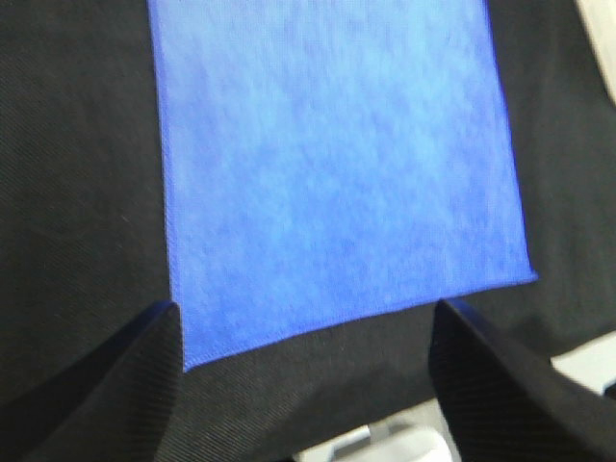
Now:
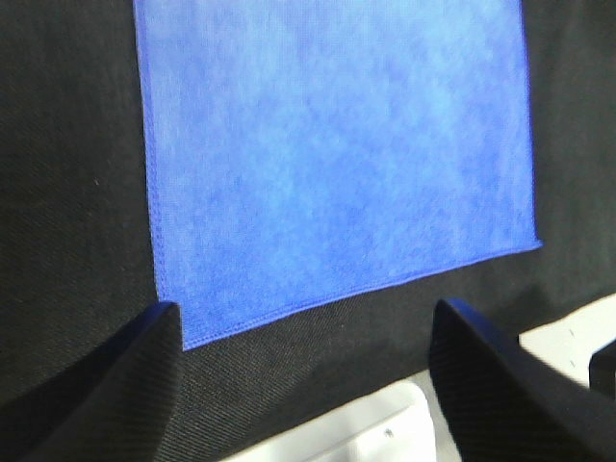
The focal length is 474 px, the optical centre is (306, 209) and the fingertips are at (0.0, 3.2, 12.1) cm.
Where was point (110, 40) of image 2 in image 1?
[137, 105]
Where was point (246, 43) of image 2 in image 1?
[249, 104]
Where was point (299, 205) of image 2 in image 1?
[298, 237]
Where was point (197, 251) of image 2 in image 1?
[208, 277]
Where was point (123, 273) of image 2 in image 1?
[145, 295]
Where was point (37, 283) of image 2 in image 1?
[73, 301]
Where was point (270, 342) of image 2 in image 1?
[275, 360]
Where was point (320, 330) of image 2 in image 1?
[320, 352]
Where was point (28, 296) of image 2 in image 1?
[65, 312]
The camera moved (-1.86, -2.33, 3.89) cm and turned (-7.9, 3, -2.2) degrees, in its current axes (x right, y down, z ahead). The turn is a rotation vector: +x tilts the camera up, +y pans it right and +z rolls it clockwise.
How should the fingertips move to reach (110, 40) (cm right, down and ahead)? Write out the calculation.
Same point in image 1: (137, 105)
Lens distortion: small
Without the rotation = (137, 105) rotated by (7.9, -3, 2.2) degrees = (106, 23)
Parallax in y = 23 - 40 = -17 px
Pixels from centre = 23 - 209 = -186 px
Depth = (focal length * move down - pixels from centre * move ahead) / parallax = (474 * (-2.33) - (-186) * 3.89) / (-17) = (-1104.42 - (-723.54)) / (-17) = -380.88 / (-17) = 22.4 cm
Right of the camera: about -9.1 cm
Down from the camera: about -7.9 cm
From the fingertips = (right, down, depth) - fingertips = (-9.1, -7.9, 22.4) - (0.0, 3.2, 12.1) = (-9.1, -11.1, 10.3) cm
Is that point where the fingertips would close? no
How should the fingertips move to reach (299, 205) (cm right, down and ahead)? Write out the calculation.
Same point in image 1: (298, 237)
Lens distortion: small
Without the rotation = (298, 237) rotated by (7.9, -3, 2.2) degrees = (273, 171)
Parallax in y = 171 - 205 = -34 px
Pixels from centre = 171 - 209 = -38 px
Depth = (focal length * move down - pixels from centre * move ahead) / parallax = (474 * (-2.33) - (-38) * 3.89) / (-34) = (-1104.42 - (-147.82)) / (-34) = -956.6 / (-34) = 28.1 cm
Right of the camera = (x - centre x) * depth / focal length = (299 - 306) * 28.1 / 474 = -0.4 cm
Down from the camera = (y - centre y) * depth / focal length = (205 - 209) * 28.1 / 474 = -0.2 cm
From the fingertips = (right, down, depth) - fingertips = (-0.4, -0.2, 28.1) - (0.0, 3.2, 12.1) = (-0.4, -3.4, 16.0) cm
Is that point where the fingertips would close? no
